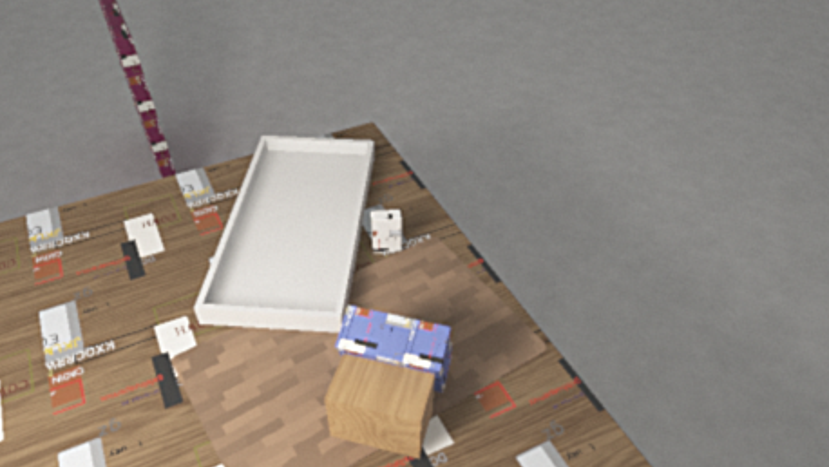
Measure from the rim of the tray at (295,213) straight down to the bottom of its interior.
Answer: 2.1 centimeters
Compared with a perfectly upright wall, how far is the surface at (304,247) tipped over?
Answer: 90 deg
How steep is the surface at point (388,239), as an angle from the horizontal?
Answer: 90 deg
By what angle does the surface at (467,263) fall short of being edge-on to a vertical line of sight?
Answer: 87 deg
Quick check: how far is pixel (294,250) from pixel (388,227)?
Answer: 13.0 centimeters
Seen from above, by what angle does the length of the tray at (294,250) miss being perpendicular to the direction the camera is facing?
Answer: 86 deg
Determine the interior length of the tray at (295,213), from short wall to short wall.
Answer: 33.5 centimeters
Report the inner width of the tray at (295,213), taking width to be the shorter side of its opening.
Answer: 15.8 centimeters
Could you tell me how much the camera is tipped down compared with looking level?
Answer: 43 deg
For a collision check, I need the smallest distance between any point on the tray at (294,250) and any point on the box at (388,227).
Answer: 1.9 centimeters
